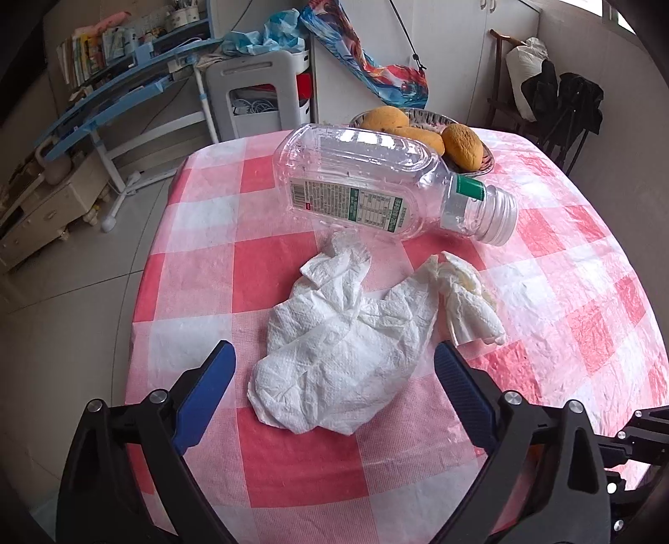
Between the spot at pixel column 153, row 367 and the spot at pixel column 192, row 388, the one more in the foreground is the spot at pixel column 192, row 388.
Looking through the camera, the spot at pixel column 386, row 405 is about 11.0 cm away.
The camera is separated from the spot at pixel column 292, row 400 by 10.8 cm.
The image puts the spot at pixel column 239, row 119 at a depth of 84.8 cm.
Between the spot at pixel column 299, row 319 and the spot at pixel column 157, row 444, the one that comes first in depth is the spot at pixel column 157, row 444.
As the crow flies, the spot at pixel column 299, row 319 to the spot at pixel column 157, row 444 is 8.7 cm.
